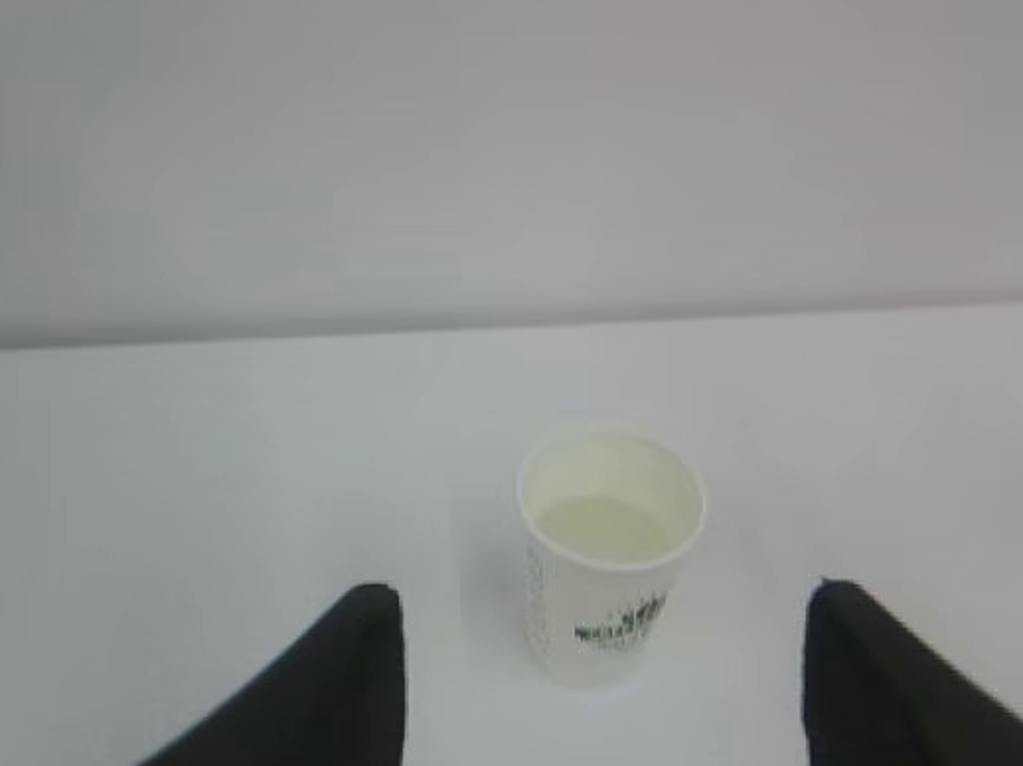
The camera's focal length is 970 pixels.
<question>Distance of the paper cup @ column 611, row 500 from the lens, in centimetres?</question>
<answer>46.4 centimetres</answer>
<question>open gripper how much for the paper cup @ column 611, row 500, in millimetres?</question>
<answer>68 millimetres</answer>
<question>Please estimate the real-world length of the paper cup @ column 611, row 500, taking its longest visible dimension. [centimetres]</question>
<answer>12.0 centimetres</answer>
